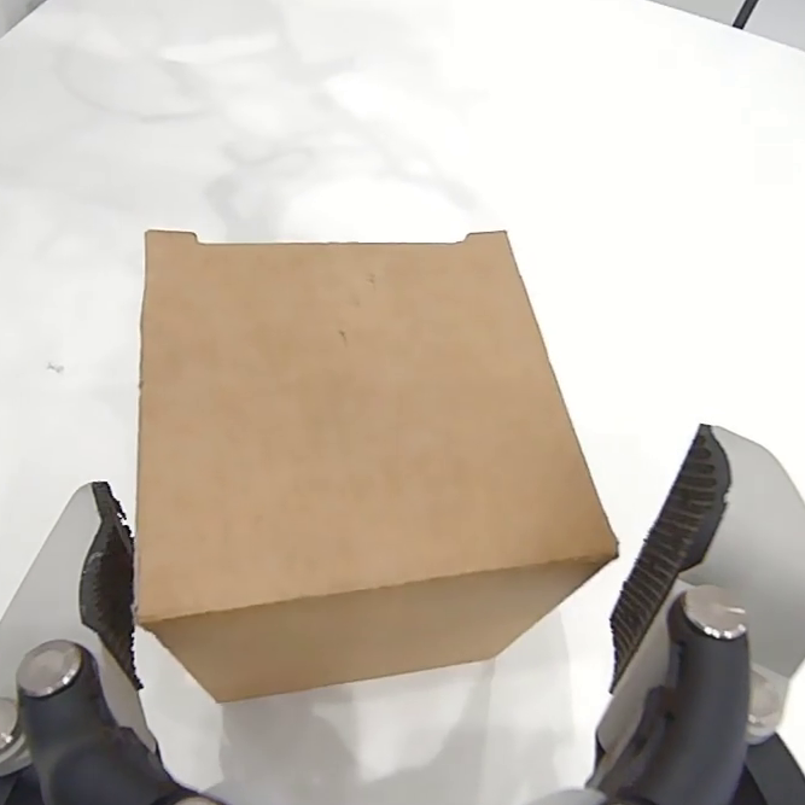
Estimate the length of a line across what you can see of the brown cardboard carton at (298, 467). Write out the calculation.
Physical size ≈ 8.0 cm
Endpoints: (139, 466), (587, 469)
Size in the image = √((587 − 139)² + (469 − 466)²) = 448 px
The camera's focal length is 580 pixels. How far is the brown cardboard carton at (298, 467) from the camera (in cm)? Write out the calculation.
Distance from the camera = focal length × physical size / size in the image = 580 × 8.0 / 448 = 10.4 cm
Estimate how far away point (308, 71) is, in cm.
32.6
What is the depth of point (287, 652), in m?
0.120
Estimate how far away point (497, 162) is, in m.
0.309
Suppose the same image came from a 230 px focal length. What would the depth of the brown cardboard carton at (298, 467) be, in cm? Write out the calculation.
Distance from the camera = focal length × physical size / size in the image = 230 × 8.0 / 448 = 4.1 cm
